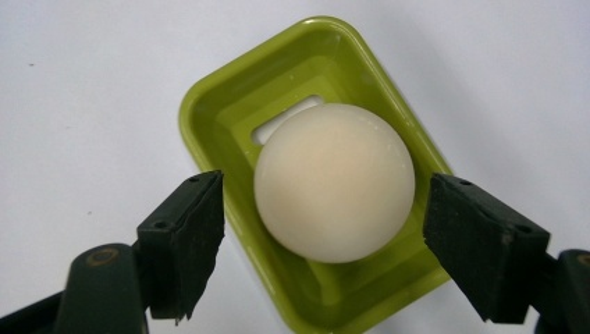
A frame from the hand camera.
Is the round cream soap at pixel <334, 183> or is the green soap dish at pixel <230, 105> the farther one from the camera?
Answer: The green soap dish
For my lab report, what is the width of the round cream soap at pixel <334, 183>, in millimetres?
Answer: 64mm
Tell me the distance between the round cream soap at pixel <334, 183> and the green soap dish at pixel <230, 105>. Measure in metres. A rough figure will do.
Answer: 0.07m
